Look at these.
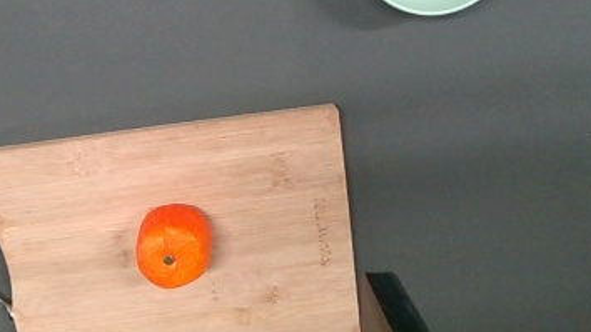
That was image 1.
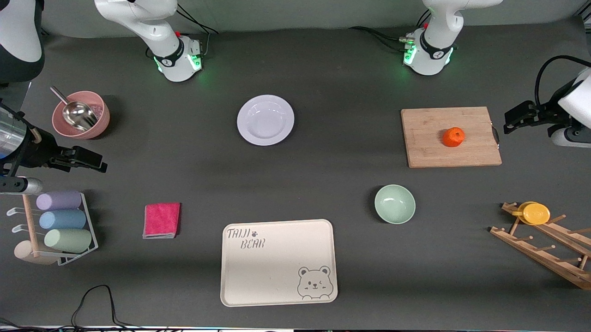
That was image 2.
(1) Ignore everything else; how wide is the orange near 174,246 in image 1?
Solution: about 66 millimeters
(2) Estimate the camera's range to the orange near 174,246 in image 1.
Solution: about 548 millimeters
